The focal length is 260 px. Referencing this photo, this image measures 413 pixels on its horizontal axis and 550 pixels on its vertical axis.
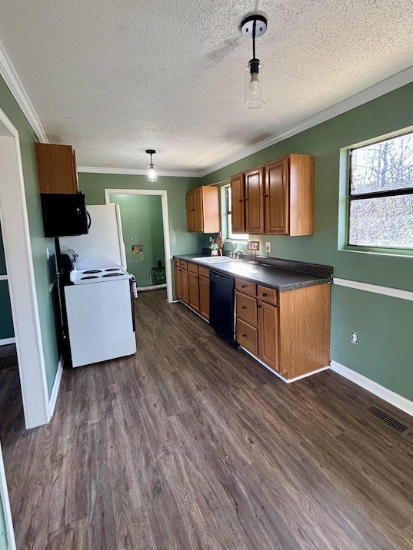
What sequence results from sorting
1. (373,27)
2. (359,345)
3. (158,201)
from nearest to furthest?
(373,27) → (359,345) → (158,201)

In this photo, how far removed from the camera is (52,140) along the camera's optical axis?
3035 mm

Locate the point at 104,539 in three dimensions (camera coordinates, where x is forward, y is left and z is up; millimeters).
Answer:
(1380, 486, -1266)

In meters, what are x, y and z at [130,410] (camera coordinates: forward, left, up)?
(2.30, 0.63, -1.12)

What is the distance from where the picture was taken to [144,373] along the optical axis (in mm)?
2852

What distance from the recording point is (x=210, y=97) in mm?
2060

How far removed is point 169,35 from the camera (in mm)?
1336

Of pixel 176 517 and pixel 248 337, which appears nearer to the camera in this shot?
pixel 176 517

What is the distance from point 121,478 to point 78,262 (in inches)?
115

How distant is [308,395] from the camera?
2.38 metres

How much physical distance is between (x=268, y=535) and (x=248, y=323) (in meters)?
1.77

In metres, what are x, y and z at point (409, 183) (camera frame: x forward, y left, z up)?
(1.95, -1.57, 0.72)

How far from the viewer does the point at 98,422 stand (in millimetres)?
2188

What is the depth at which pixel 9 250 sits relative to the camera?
190cm

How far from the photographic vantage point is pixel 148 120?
2.49 m

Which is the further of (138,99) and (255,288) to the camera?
(255,288)

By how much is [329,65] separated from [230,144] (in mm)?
1822

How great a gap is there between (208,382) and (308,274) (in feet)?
5.00

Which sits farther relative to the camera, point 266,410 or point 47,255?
point 47,255

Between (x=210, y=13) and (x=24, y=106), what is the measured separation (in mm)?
1703

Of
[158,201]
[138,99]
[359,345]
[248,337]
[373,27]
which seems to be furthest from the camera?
[158,201]

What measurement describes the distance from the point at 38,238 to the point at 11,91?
1114mm

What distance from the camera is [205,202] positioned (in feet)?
14.9
